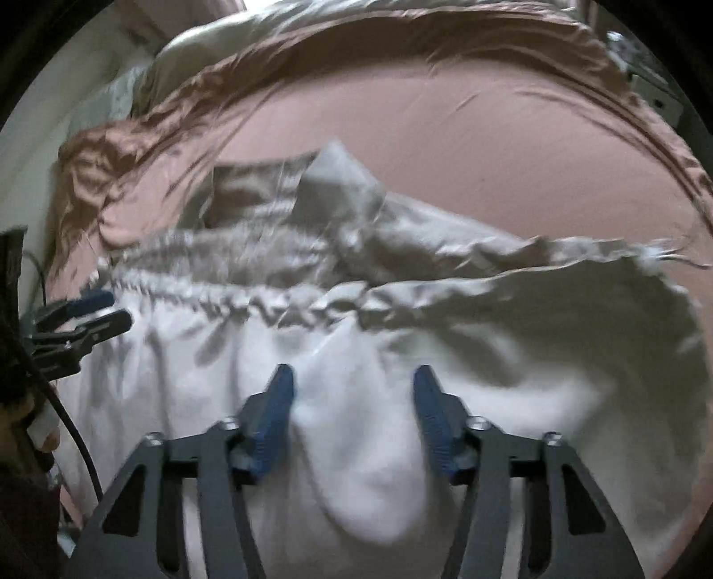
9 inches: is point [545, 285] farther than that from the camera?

no

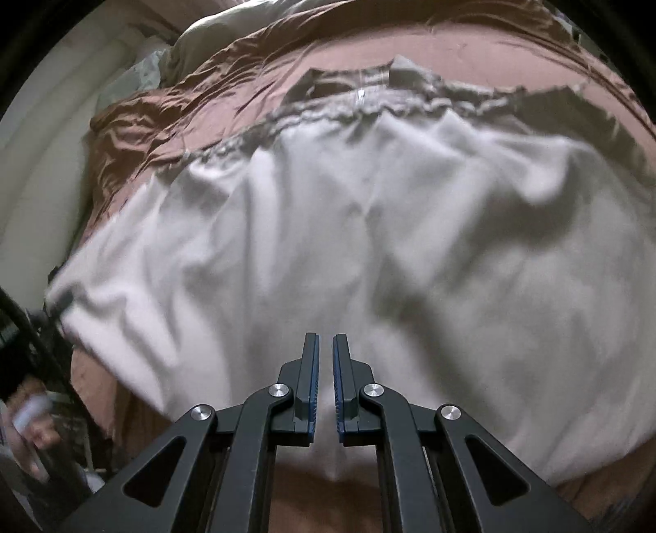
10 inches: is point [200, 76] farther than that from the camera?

yes

